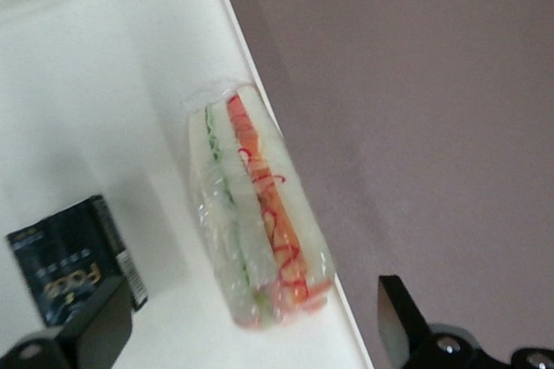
The span of the sandwich from edge to edge is 66 mm.
The distance of the small black packet at (72, 260) from the tray at (61, 90) is about 112 mm.
Measured end to end, the sandwich is approximately 142 mm.
Of the tray and the sandwich, the more distant from the viewpoint is the tray.
